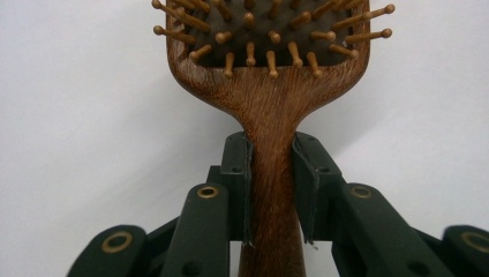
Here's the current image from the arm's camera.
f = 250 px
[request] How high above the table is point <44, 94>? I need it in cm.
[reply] approx. 0cm
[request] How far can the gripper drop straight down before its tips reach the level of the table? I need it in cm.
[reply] approx. 4cm
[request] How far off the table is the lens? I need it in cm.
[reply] approx. 14cm
